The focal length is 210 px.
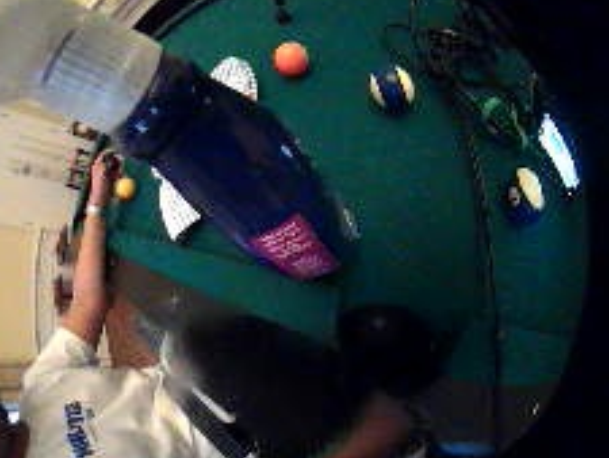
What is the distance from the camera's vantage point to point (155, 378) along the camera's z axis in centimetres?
33.0

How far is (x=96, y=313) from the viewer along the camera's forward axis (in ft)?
1.066

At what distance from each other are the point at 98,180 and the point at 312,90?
512mm

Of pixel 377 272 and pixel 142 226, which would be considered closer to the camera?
pixel 377 272

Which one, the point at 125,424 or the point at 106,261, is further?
the point at 106,261

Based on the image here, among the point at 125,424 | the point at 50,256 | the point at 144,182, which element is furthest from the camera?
the point at 50,256

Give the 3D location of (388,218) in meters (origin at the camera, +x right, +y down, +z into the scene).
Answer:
(0.089, -0.012, 0.227)

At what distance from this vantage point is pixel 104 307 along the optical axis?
35.1cm

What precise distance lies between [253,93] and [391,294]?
1.166 feet

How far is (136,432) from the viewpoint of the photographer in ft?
0.579

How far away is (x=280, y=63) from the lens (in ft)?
0.922

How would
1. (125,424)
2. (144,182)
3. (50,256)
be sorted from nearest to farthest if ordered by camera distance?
(125,424) → (144,182) → (50,256)

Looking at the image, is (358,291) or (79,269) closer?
(358,291)

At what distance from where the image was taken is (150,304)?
0.294 m

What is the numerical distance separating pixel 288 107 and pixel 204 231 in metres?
0.240

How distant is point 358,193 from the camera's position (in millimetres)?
244

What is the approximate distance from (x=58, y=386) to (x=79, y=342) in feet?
0.446

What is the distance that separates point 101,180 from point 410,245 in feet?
2.022

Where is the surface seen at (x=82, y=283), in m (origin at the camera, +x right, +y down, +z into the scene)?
(-0.536, 0.128, 0.309)

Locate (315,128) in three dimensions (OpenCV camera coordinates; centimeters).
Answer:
(2.1, -13.6, 28.2)

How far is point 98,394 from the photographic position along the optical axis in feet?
0.642

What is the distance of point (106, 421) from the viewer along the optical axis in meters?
0.157

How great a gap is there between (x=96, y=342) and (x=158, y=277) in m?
0.334
